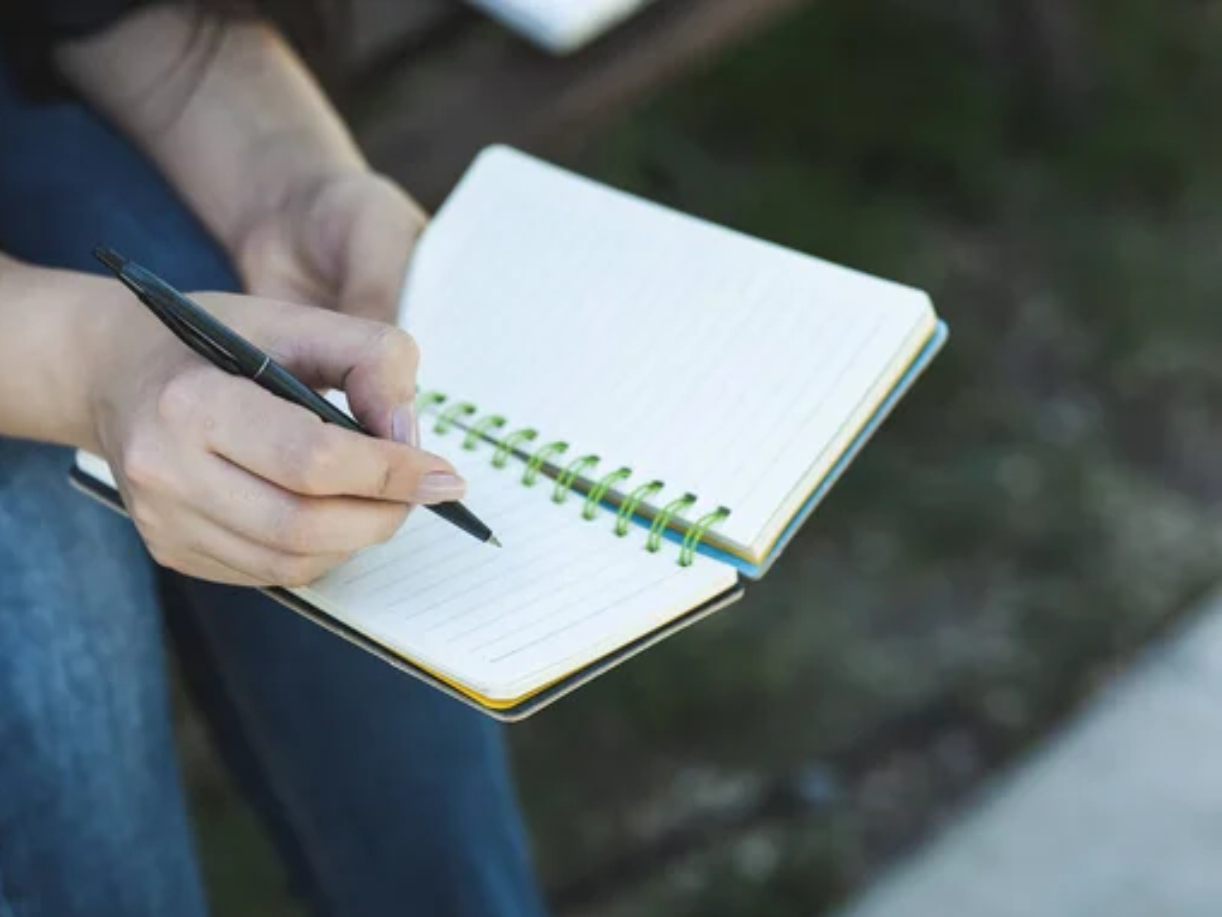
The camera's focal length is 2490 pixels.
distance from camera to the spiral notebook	708 millimeters
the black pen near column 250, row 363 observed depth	628 millimeters
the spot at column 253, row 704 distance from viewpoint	802 millimeters
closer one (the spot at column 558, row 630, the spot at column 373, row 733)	The spot at column 558, row 630
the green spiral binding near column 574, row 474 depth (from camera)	698 millimeters
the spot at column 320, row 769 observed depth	808 millimeters
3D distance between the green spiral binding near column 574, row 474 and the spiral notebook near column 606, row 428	18 millimeters
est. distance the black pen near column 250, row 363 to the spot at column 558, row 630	105 millimeters
